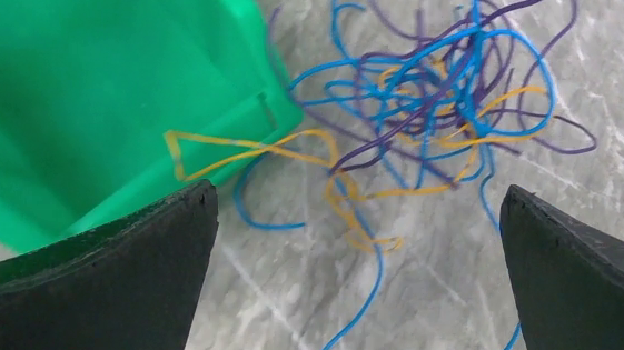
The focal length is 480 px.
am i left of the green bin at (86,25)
No.
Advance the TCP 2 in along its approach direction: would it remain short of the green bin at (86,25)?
Yes.
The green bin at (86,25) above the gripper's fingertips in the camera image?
Yes.
